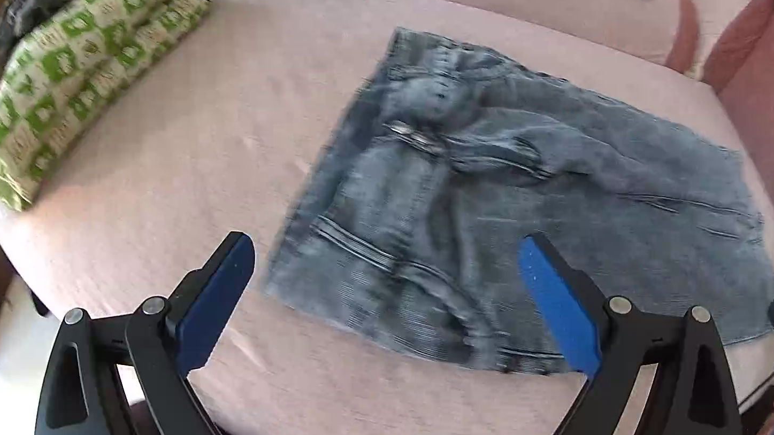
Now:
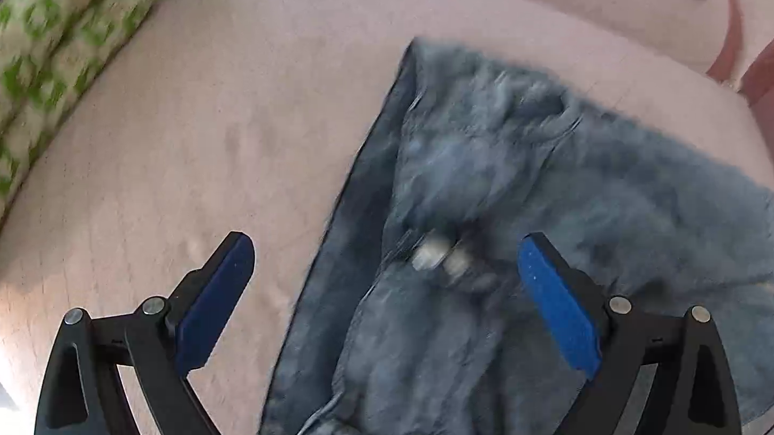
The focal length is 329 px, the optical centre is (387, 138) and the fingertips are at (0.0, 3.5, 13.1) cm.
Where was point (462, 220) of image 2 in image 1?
[424, 120]
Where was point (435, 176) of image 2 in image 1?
[407, 96]
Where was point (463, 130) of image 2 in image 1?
[428, 73]
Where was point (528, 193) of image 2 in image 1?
[473, 111]
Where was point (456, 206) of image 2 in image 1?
[419, 111]
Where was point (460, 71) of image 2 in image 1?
[428, 44]
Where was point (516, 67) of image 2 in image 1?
[469, 44]
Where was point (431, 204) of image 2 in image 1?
[403, 109]
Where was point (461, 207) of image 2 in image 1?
[423, 112]
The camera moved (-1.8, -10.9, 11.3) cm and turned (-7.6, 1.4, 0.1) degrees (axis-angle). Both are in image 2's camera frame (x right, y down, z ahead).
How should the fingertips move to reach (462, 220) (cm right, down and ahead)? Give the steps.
Match in image 1: (424, 120)
Lens distortion: small
Corrected for the turn = (424, 120) rotated by (7.6, -1.4, -0.1) degrees = (416, 76)
Shift in y = 76 − 220 = -144 px
Pixels from centre = 76 − 138 = -62 px
Depth = (focal length × move down − pixels from centre × move ahead) ÷ shift = (329 × (-10.9) − (-62) × 11.3) ÷ (-144) = (-3586.1 − (-700.6)) ÷ (-144) = -2885.5 ÷ (-144) = 20.0 cm
Right of the camera ≈ 4.8 cm
Down from the camera ≈ 5.2 cm
Offset = (right, down, depth) − fingertips = (4.8, 5.2, 20.0) − (0.0, 3.5, 13.1) = (4.8, 1.7, 6.9) cm
Would closing now pinch that exact spot? no
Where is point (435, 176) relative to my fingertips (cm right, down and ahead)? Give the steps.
Match in image 1: (407, 96)
Lens distortion: small
Corrected for the turn = (407, 96) rotated by (7.6, -1.4, -0.1) degrees = (399, 51)
Shift in y = 51 − 176 = -125 px
Pixels from centre = 51 − 138 = -87 px
Depth = (focal length × move down − pixels from centre × move ahead) ÷ shift = (329 × (-10.9) − (-87) × 11.3) ÷ (-125) = (-3586.1 − (-983.1)) ÷ (-125) = -2603 ÷ (-125) = 20.8 cm
Right of the camera = (x − centre x) × depth ÷ focal length = (435 − 387) × 20.8 ÷ 329 = 3.0 cm
Down from the camera = (y − centre y) × depth ÷ focal length = (176 − 138) × 20.8 ÷ 329 = 2.4 cm
Offset = (right, down, depth) − fingertips = (3.0, 2.4, 20.8) − (0.0, 3.5, 13.1) = (3.0, -1.1, 7.7) cm
Would closing now pinch that exact spot? no
